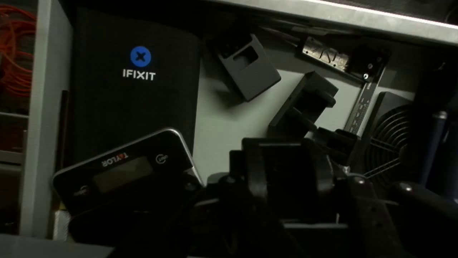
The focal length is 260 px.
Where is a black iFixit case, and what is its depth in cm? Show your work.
Position in the image: (137, 108)
Endpoints: (70, 84), (197, 93)
Size in pixels = √((197 - 70)² + (93 - 84)²) = 127 px
Physical size ≈ 13.6 cm
Depth = focal length · physical size / size in pixels = 260 · 13.6 / 127 = 27.8 cm
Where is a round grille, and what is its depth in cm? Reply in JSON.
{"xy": [390, 143], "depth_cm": 32.9}
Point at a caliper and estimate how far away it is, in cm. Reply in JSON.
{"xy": [361, 108], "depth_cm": 32.7}
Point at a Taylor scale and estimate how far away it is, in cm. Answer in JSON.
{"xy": [123, 172], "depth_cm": 28.7}
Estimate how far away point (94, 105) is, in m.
0.287
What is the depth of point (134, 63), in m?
0.282
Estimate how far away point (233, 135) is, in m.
0.327
